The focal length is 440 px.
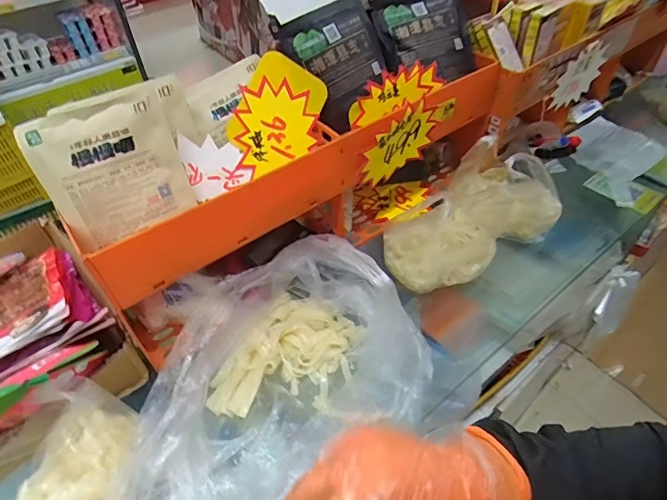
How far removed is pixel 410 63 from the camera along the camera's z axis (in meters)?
0.699

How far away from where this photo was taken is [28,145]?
0.453 meters

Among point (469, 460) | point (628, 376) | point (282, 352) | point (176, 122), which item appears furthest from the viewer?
point (628, 376)

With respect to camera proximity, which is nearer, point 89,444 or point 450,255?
point 89,444

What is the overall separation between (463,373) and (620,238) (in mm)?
523

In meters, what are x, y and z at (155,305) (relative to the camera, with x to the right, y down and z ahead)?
(-0.258, 0.081, 0.639)

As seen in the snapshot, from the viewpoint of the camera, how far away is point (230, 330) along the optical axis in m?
0.585

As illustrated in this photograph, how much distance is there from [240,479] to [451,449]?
25.1cm

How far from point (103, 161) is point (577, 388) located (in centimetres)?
157.4

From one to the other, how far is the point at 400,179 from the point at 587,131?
0.475 metres

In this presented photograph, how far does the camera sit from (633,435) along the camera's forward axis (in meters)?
0.351

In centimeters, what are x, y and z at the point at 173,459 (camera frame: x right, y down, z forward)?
(-16.8, 22.1, 46.4)

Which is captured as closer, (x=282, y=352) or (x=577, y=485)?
(x=577, y=485)

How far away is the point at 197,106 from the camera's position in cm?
58.6

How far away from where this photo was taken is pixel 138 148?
493 millimetres

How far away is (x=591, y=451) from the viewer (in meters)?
0.328

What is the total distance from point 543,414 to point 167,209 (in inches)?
58.77

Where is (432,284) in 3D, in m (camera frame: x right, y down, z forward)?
(0.152, 0.052, 0.674)

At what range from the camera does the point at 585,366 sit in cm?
151.8

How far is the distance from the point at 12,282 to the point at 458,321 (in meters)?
0.737

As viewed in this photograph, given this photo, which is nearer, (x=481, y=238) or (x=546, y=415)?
(x=481, y=238)

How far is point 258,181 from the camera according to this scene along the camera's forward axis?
0.571m

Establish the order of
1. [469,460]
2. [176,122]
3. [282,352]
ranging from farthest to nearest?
1. [282,352]
2. [176,122]
3. [469,460]
